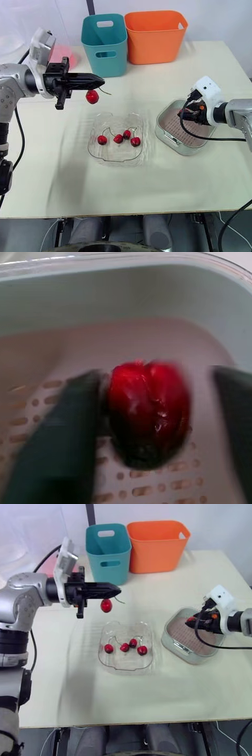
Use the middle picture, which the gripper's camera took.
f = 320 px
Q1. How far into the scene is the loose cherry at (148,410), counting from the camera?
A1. That's 8.3 cm.

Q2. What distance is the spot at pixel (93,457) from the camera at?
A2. About 6.9 cm.

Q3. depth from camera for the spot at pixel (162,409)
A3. 8.3 cm or so.

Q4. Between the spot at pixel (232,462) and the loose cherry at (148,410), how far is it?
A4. Around 2.3 cm.

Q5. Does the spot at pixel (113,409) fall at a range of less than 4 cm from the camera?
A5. nope

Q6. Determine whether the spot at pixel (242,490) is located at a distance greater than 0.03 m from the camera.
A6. yep

